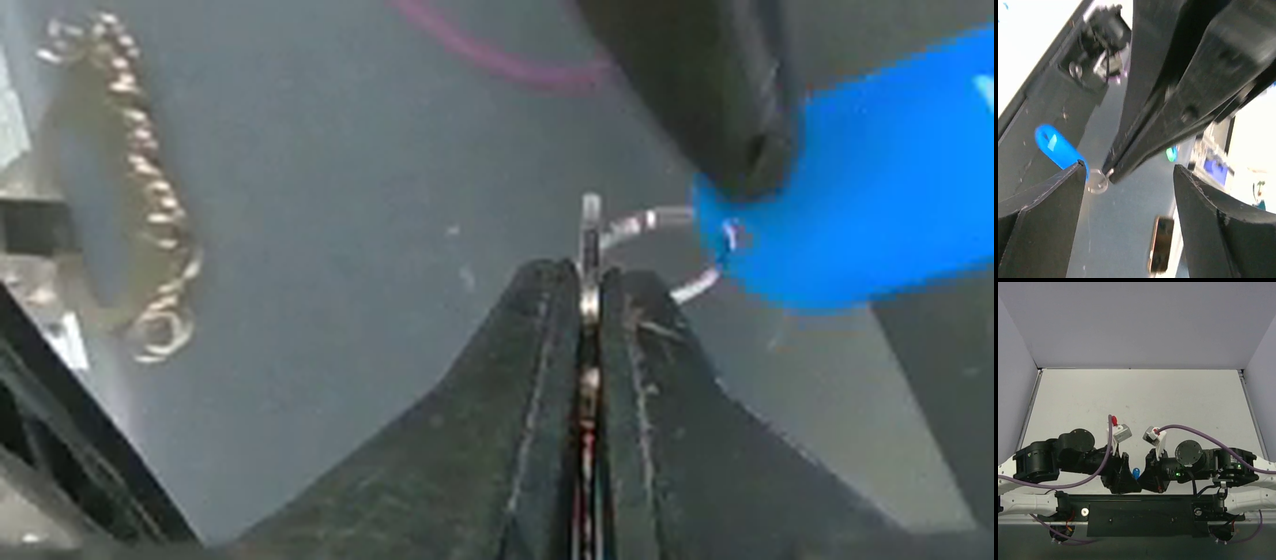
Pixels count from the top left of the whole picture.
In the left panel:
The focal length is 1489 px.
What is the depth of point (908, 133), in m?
0.145
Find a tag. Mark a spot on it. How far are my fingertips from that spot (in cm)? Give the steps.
Where the fingertips would meet: pixel (587, 294), depth ≈ 14.9 cm
Tag: pixel (946, 174), depth ≈ 14.3 cm
Forward = object depth - fingertip depth = 14.3 - 14.9 = -0.6 cm
Right of the fingertips ≈ 3.5 cm
Down from the fingertips ≈ -1.2 cm
Total distance = sqrt(forward^2 + right^2 + down^2) = sqrt((-0.6)^2 + 3.5^2 + (-1.2)^2) = 3.7 cm
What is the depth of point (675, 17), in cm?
13.6
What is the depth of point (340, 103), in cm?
62.5
